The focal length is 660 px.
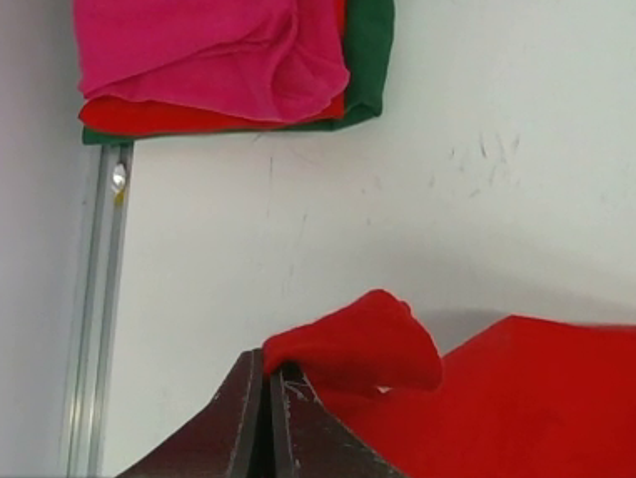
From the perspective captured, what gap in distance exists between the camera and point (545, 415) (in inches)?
14.46

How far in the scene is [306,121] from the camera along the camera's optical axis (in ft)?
1.39

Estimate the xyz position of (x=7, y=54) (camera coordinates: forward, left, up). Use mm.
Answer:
(482, 232, 138)

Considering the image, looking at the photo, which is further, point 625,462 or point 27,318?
point 27,318

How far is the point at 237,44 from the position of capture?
0.41 m

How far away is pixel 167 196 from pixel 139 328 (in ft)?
0.34

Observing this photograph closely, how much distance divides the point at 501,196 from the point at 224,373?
22.1cm

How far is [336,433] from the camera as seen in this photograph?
9.4 centimetres

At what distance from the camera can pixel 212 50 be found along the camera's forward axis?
422 mm

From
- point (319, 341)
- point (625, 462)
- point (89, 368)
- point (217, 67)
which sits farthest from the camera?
point (89, 368)

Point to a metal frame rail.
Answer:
(89, 328)

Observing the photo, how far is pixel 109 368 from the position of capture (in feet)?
1.61

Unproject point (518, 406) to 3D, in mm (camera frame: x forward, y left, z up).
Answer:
(370, -112, -95)

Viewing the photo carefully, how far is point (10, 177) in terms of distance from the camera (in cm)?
48.4

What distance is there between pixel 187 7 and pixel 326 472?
1.294ft

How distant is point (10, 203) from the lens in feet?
1.58

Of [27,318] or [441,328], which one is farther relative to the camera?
[27,318]
